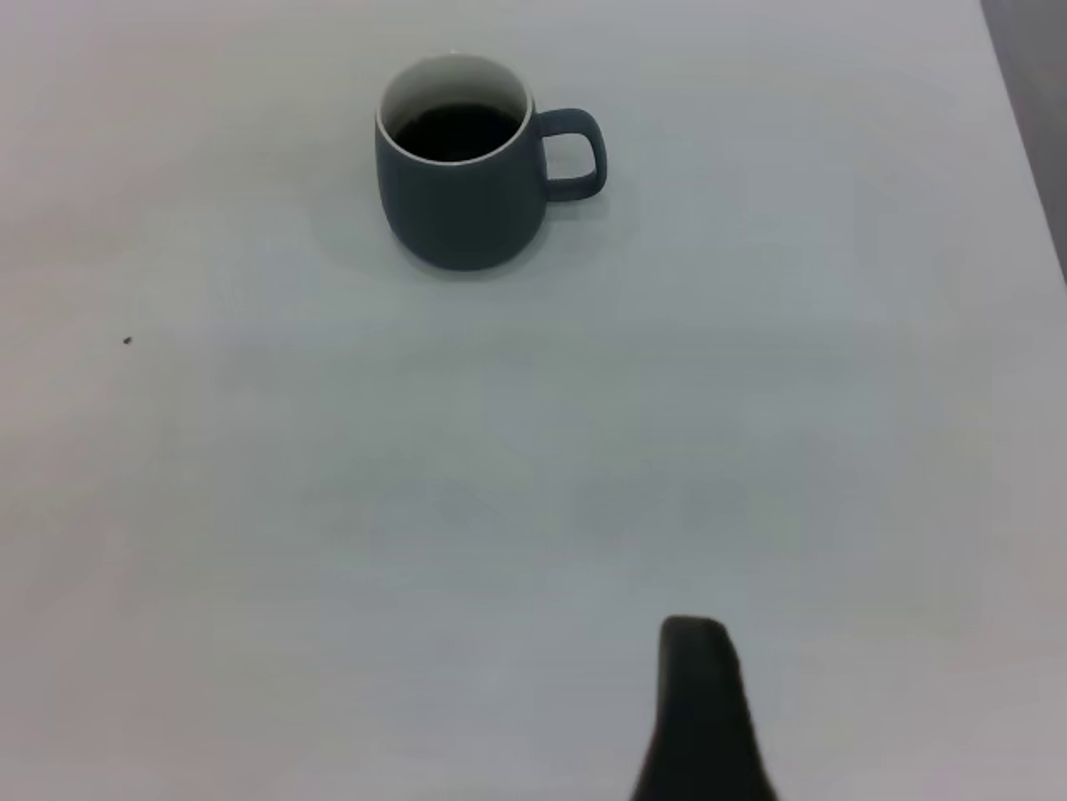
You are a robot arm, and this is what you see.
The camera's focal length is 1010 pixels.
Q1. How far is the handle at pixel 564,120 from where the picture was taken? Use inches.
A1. 21.7

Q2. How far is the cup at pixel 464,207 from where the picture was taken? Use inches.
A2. 21.1

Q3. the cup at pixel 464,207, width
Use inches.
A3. 4.1

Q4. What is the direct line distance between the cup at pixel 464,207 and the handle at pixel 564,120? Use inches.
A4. 3.0

